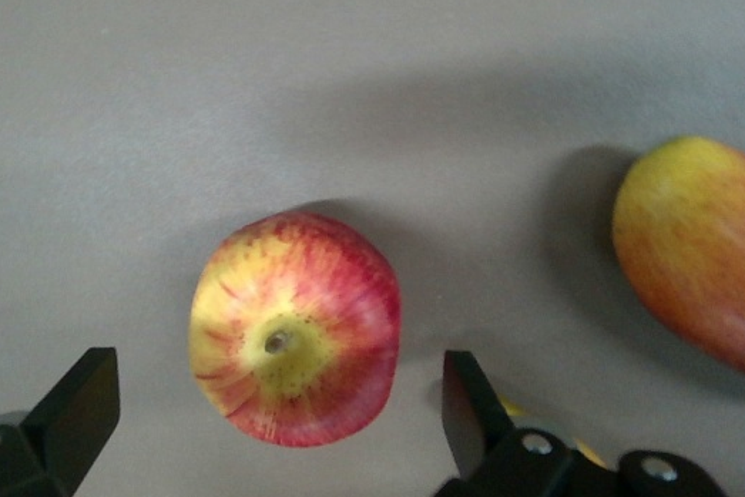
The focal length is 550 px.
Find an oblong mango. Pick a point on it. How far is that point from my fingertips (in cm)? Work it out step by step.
Where the fingertips would meet: at (280, 379), depth ≈ 16.4 cm
Oblong mango: at (694, 251), depth ≈ 16.2 cm
Ahead = object depth - fingertip depth = 16.2 - 16.4 = -0.2 cm
Right of the fingertips ≈ 12.2 cm
Down from the fingertips ≈ -3.9 cm
Straight-line distance = √(ahead² + right² + down²) = √((-0.2)² + 12.2² + (-3.9)²) = 12.8 cm
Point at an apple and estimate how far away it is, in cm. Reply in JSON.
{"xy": [294, 331], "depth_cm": 16.4}
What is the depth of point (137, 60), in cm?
22.3
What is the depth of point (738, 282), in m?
0.157
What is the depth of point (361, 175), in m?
0.216
